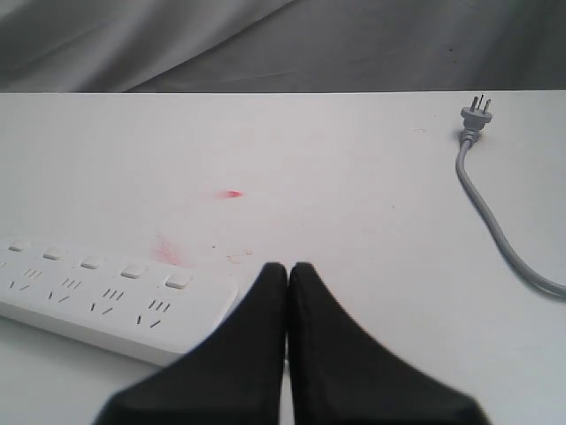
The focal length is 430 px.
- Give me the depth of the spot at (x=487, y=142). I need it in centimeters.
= 51.4
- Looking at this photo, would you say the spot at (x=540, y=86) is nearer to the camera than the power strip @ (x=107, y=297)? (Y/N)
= N
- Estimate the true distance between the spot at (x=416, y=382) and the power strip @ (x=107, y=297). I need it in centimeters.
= 31.0
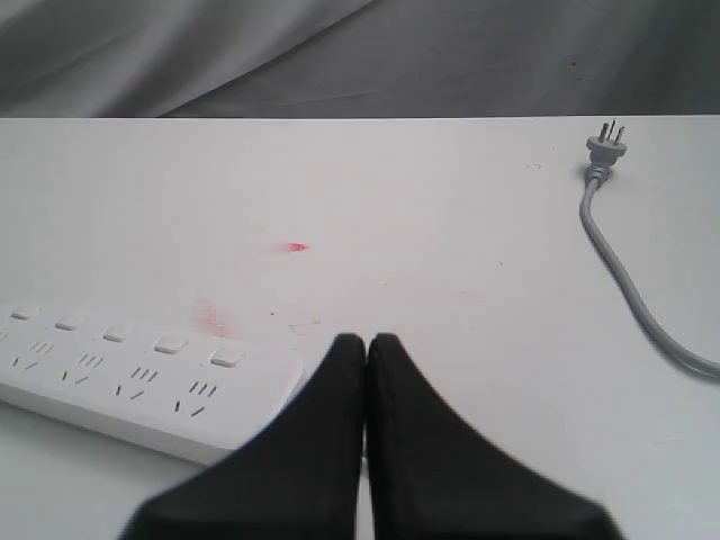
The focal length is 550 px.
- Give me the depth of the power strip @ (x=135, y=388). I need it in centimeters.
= 32.1
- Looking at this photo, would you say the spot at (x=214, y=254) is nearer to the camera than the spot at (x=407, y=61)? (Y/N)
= Y
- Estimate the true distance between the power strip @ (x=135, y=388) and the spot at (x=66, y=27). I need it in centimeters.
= 122.0
